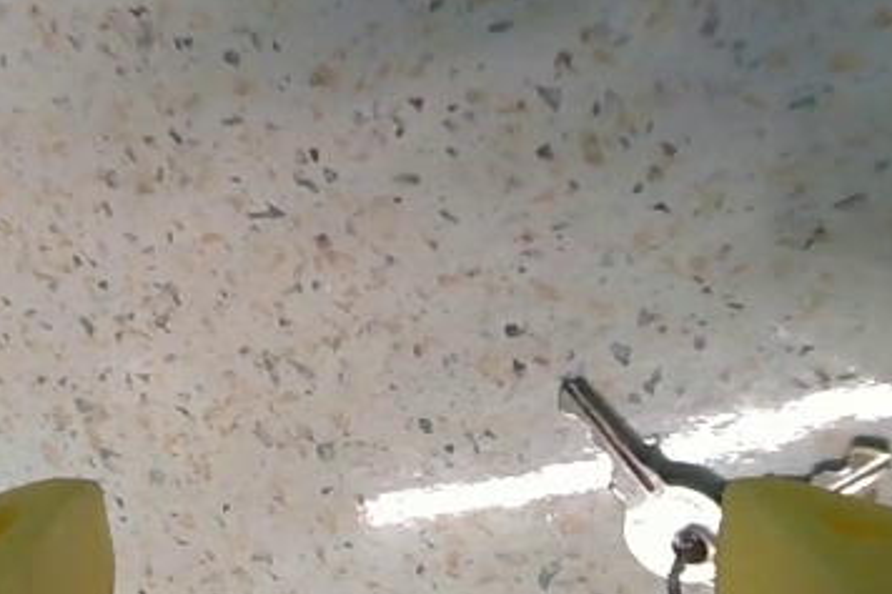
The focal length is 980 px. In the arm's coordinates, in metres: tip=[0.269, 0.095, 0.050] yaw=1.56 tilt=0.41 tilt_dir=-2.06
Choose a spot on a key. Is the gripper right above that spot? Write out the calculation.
Key: pixel (622, 462)
Spot straight below the gripper: (525, 342)
Offset right in the picture ≈ 0.014 m
Offset up in the picture ≈ -0.015 m
Picture right, in the arm's axes = (cos(yaw), sin(yaw)) = (cos(1.56), sin(1.56)) = (0.011, 1.000)
Picture up, in the arm's axes = (-sin(yaw), cos(yaw)) = (-1.000, 0.011)
Move = offset right · picture right + offset up · picture up = 0.014 · (0.011, 1.000) + (-0.015) · (-1.000, 0.011) = (0.015, 0.014) m
Target = tip + move = (0.269, 0.095) + (0.015, 0.014) = (0.284, 0.109) m
Distance to move = √(0.015² + 0.014²) = 0.021 m
Lined up (within 0.02 m)? 0.021 ≥ 0.02, so no
